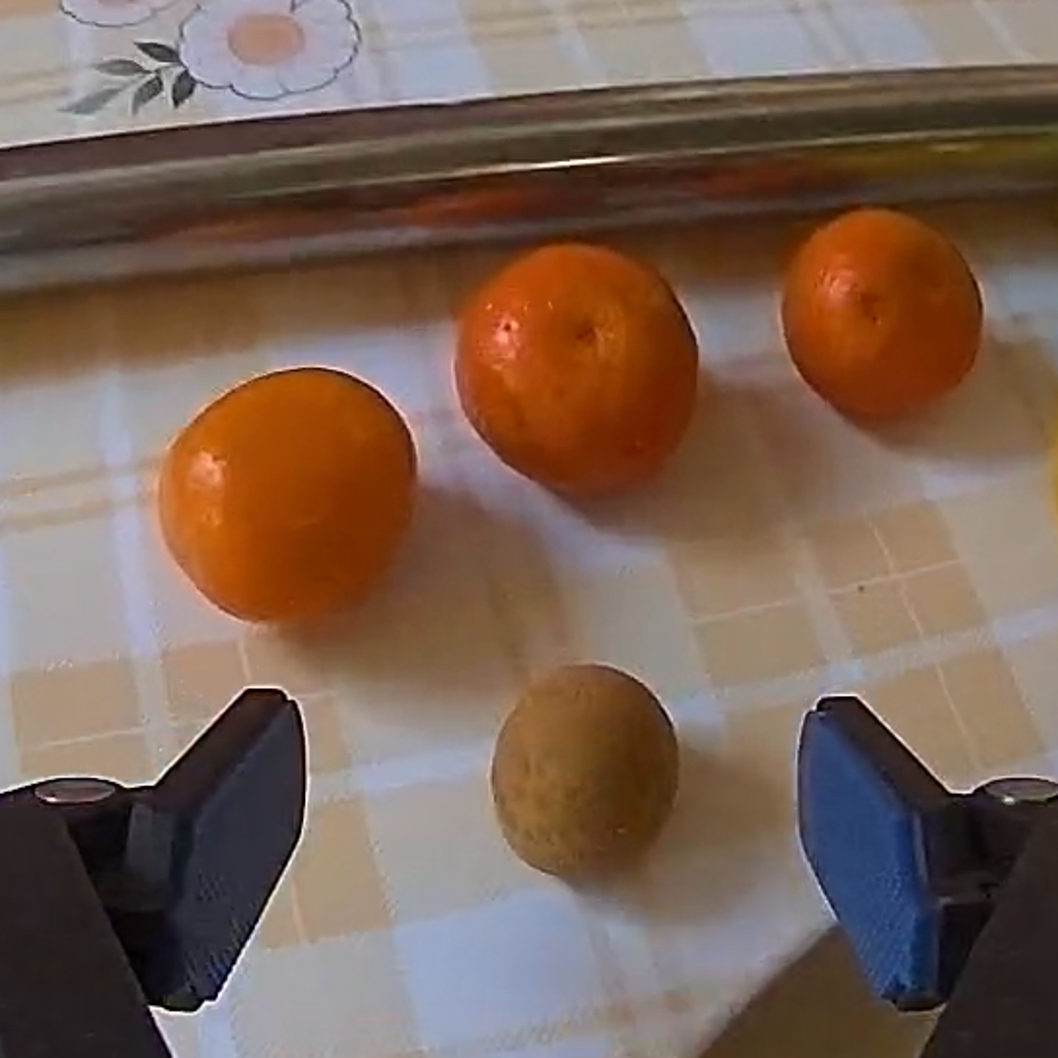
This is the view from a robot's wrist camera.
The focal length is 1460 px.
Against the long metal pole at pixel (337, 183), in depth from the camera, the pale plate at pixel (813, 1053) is closer.
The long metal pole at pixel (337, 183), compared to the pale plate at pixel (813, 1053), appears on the left side in the image.
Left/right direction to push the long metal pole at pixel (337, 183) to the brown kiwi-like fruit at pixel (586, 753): right.
